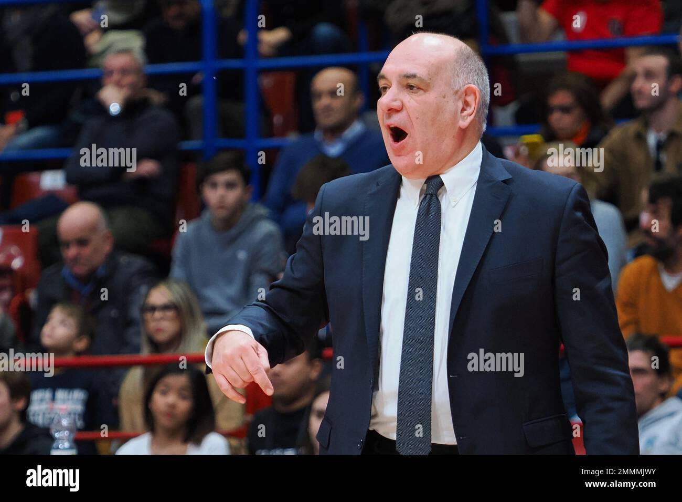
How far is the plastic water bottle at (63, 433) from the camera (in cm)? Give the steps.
Endpoints: (63, 406), (63, 454)
Real size: about 17.1 cm
Size in the image = 454 - 406 = 48 px
Focal length: about 2090 px
Distance from the camera = focal length * real size / size in the image = 2090 * 17.1 / 48 = 744.6 cm
